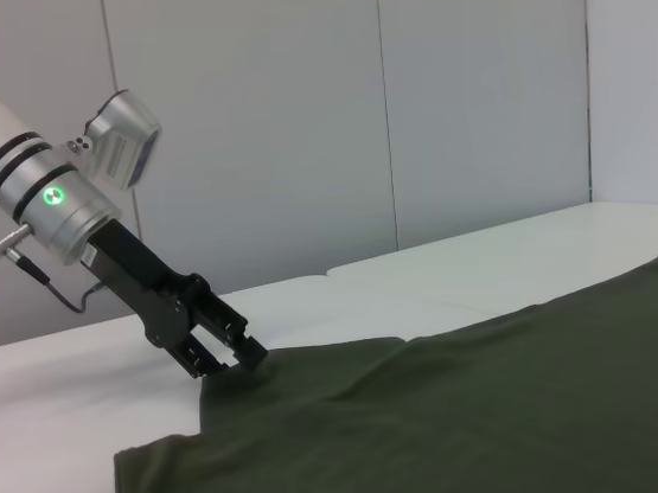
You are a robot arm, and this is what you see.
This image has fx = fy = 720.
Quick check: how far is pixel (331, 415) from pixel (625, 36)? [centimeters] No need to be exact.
Roughly 97 centimeters
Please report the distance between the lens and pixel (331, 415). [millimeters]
Roughly 486 millimeters
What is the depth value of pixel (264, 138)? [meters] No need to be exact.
Roughly 1.03 meters
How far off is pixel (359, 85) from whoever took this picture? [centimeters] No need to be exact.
Roughly 109 centimeters
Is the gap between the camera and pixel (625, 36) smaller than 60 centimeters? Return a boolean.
False
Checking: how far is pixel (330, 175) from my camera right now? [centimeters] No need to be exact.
Roughly 109 centimeters
